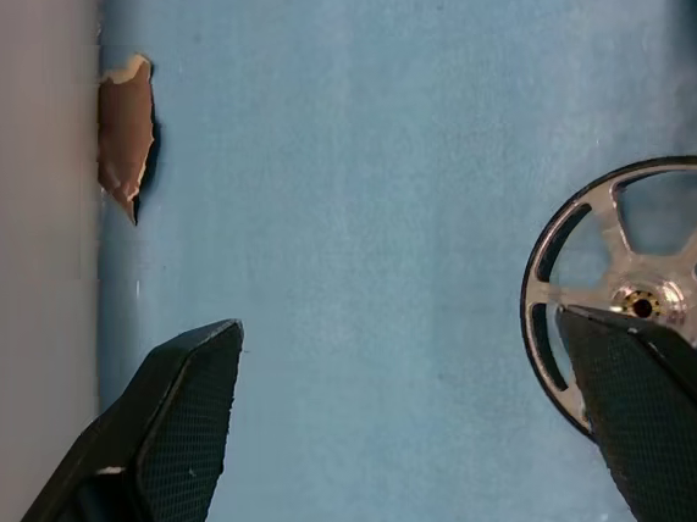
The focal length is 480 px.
closer one? the point at [488, 301] / the rotor at pixel [630, 296]
Answer in a sentence.
It looks like the rotor at pixel [630, 296] is nearer.
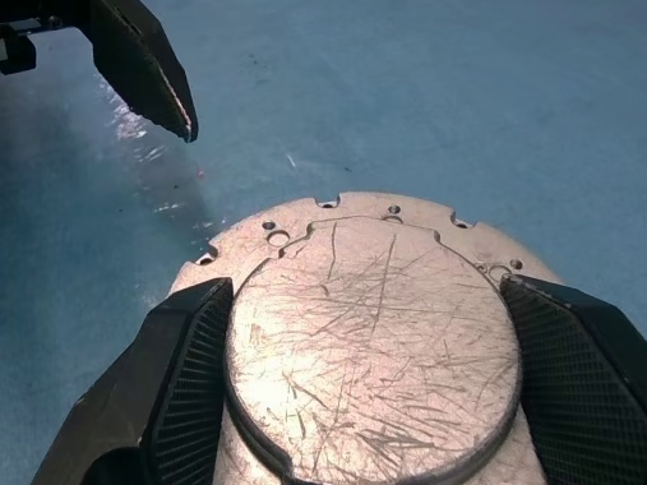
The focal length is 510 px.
closer one? the point at [211, 100] / the raised lid at pixel [371, 346]
Answer in a sentence.
It looks like the raised lid at pixel [371, 346] is nearer.
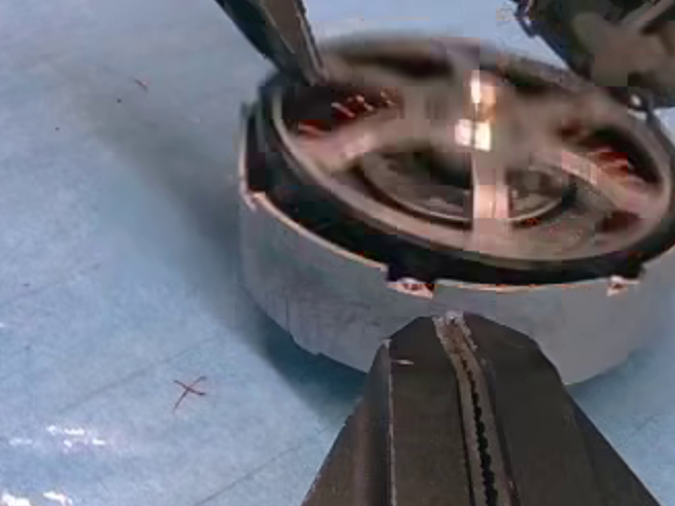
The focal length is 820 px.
closer one? the point at [311, 502] / the short silvery motor housing at pixel [326, 297]
Answer in a sentence.
It looks like the point at [311, 502] is nearer.
